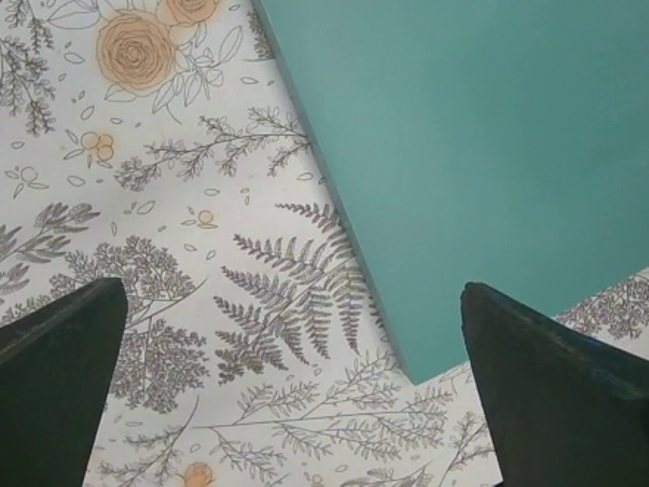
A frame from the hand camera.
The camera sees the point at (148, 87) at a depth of 293 mm.
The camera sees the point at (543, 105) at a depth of 327 mm.
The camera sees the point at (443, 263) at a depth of 336 mm.
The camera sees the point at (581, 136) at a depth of 335 mm.
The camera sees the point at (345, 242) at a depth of 330 mm.
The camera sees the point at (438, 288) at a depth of 338 mm.
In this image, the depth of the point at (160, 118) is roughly 297 mm.
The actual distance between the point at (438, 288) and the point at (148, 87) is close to 195 mm.
